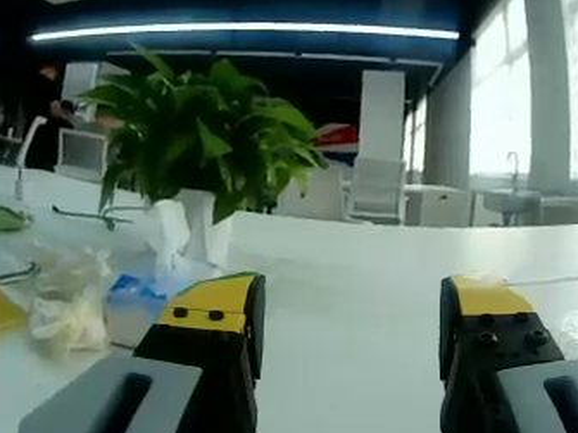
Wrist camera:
What distance separates point <364, 364> from the potted plant near <202, 138>? -> 275 mm.
Check: point <502, 309> nearer than 200 mm to camera? Answer yes or no. -> Yes.
Does the potted plant near <202, 138> sit beyond the 200 mm mark from the camera? Answer yes or no. -> Yes.
